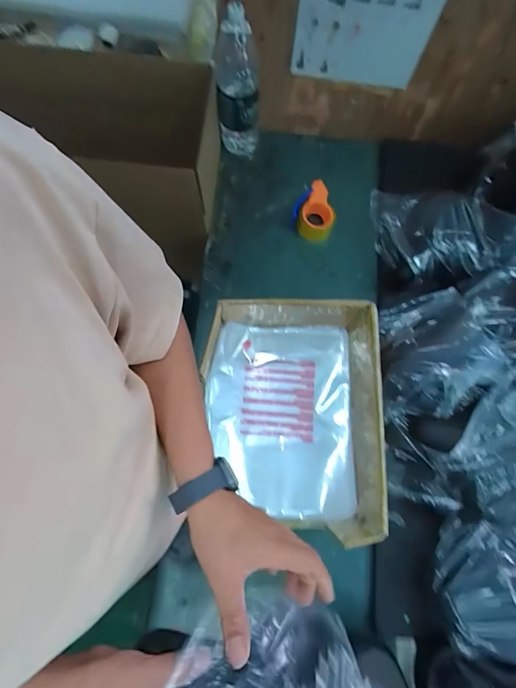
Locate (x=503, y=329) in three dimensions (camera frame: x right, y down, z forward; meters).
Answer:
(0.471, -0.028, 0.658)

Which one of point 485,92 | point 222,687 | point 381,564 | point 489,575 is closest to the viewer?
point 222,687

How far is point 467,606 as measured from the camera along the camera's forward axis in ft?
1.976

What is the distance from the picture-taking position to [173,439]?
1.194ft

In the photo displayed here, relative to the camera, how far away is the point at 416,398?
69.2 cm

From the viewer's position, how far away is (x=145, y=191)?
2.497 ft

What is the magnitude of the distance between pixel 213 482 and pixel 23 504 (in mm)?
209

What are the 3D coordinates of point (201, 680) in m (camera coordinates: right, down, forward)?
(-0.055, 0.327, 0.334)

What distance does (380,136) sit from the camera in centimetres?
94.9

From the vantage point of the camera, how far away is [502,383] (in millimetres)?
596

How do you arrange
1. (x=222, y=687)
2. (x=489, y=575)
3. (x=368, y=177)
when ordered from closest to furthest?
(x=222, y=687), (x=489, y=575), (x=368, y=177)

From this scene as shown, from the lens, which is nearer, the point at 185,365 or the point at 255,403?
the point at 185,365

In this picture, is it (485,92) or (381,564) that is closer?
(381,564)

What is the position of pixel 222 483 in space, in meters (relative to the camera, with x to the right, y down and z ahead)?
(-0.037, 0.147, 0.362)

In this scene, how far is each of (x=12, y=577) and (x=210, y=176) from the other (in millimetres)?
1008

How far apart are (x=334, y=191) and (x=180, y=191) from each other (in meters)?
0.514

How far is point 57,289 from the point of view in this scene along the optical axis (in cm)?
19.7

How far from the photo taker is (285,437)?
0.730 meters

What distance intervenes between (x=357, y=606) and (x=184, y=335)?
678 millimetres

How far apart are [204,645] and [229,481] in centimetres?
16.4

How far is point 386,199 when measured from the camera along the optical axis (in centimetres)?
87.5

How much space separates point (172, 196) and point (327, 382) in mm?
532

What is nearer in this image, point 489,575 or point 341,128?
point 489,575
